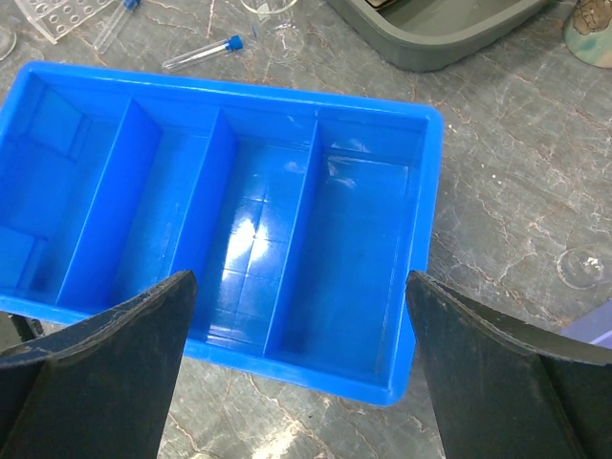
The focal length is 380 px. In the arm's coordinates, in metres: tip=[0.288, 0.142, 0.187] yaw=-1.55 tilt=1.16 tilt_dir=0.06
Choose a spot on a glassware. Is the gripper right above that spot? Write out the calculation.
Glassware: at (277, 19)
Going straight down, the gripper lands at: (321, 315)
Offset right in the picture ≈ -0.040 m
Offset up in the picture ≈ 0.310 m
Picture right, in the arm's axes = (cos(yaw), sin(yaw)) = (cos(-1.55), sin(-1.55)) = (0.021, -1.000)
Picture up, in the arm's axes = (-sin(yaw), cos(yaw)) = (1.000, 0.021)
Move = offset right × picture right + offset up × picture up = -0.040 × (0.021, -1.000) + 0.310 × (1.000, 0.021) = (0.309, 0.047) m
New position = tip + move = (0.288, 0.142) + (0.309, 0.047) = (0.597, 0.189) m
Distance to move = √(0.309² + 0.047²) = 0.313 m
Lined up (within 0.02 m)? 0.313 ≥ 0.02, so no
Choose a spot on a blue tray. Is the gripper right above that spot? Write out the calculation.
Blue tray: at (156, 212)
Going straight down, the gripper lands at: (321, 315)
Offset right in the picture ≈ -0.153 m
Offset up in the picture ≈ 0.096 m
Picture right, in the arm's axes = (cos(yaw), sin(yaw)) = (cos(-1.55), sin(-1.55)) = (0.021, -1.000)
Picture up, in the arm's axes = (-sin(yaw), cos(yaw)) = (1.000, 0.021)
Move = offset right × picture right + offset up × picture up = -0.153 × (0.021, -1.000) + 0.096 × (1.000, 0.021) = (0.093, 0.155) m
New position = tip + move = (0.288, 0.142) + (0.093, 0.155) = (0.381, 0.297) m
Distance to move = √(0.093² + 0.155²) = 0.181 m
Lined up (within 0.02 m)? 0.181 ≥ 0.02, so no
